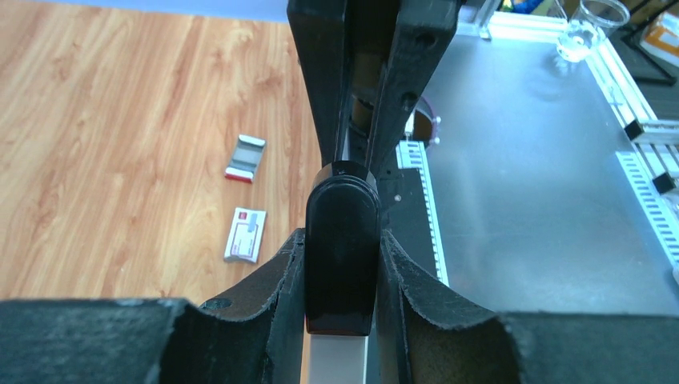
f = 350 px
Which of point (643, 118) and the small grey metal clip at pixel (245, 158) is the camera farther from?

point (643, 118)

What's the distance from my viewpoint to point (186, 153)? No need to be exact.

around 19 inches

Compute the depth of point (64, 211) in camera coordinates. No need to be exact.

around 17 inches

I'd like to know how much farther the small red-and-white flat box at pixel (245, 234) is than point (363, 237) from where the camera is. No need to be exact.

around 12 inches

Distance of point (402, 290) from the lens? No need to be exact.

around 3 inches

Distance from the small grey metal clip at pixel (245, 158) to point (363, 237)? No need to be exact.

around 16 inches

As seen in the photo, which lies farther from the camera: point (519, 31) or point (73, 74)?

point (519, 31)

